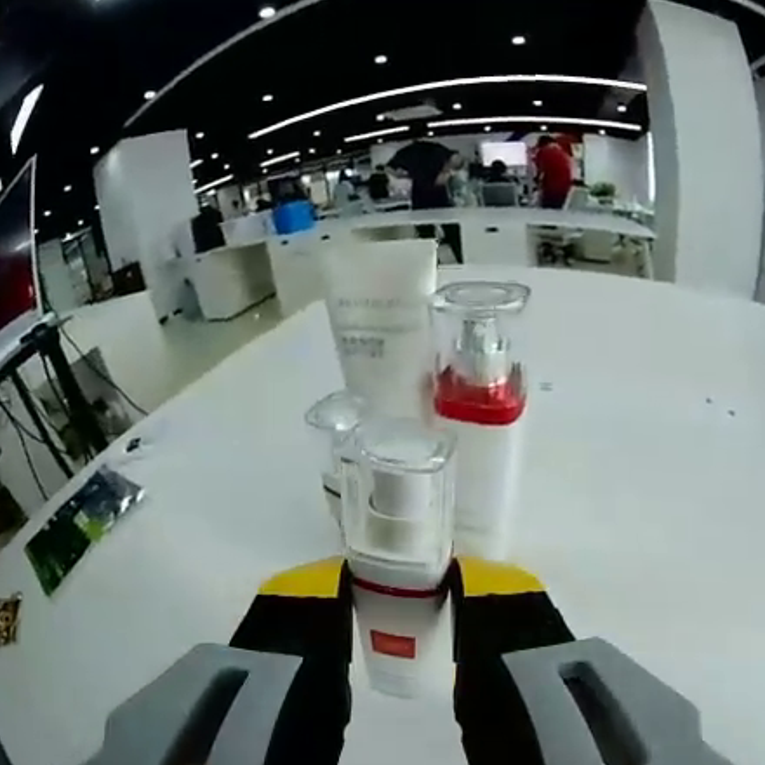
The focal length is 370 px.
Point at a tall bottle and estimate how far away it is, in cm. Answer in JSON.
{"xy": [475, 315], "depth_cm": 13.9}
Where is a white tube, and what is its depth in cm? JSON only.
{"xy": [379, 284], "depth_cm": 14.8}
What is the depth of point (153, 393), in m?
1.715
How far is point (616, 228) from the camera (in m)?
1.787
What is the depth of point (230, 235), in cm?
287.8
